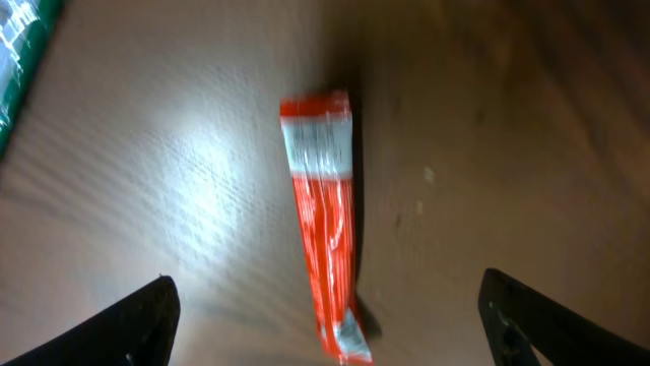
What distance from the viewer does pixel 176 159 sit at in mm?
159

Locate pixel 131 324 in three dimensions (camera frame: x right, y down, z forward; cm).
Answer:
(-4.2, 3.2, 7.3)

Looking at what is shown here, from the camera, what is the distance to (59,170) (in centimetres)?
16.4

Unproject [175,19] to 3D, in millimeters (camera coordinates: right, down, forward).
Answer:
(-61, -67, 136)

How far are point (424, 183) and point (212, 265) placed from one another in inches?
4.80

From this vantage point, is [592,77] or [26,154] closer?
[592,77]

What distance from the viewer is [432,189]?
0.532 feet

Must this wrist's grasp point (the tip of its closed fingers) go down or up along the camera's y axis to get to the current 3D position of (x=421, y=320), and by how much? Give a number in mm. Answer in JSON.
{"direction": "down", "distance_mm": 47}

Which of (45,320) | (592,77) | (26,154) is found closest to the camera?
(592,77)

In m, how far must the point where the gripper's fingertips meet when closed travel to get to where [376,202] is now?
0.080

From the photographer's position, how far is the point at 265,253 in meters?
0.179

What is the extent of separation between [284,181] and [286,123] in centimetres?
3.8

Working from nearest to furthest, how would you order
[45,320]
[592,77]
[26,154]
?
[592,77], [26,154], [45,320]

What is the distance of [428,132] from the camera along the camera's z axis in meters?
0.152

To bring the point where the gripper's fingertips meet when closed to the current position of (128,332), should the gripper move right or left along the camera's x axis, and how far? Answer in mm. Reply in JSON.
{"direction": "left", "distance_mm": 42}

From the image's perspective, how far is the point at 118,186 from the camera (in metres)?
0.166

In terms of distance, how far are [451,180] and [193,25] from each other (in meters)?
0.135

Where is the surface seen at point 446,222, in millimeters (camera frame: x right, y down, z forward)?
(64, 21, 169)

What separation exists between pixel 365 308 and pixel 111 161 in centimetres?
15.7

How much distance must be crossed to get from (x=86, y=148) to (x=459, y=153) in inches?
7.06

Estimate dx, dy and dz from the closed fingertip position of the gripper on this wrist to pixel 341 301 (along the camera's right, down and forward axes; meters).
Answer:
(0.010, 0.027, 0.076)

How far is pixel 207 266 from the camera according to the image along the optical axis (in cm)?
18.4

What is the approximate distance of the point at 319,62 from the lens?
14.1 centimetres

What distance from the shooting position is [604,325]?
0.630 ft

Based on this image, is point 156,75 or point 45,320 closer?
point 156,75

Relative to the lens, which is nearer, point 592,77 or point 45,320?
point 592,77

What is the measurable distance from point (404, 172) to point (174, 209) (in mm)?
119
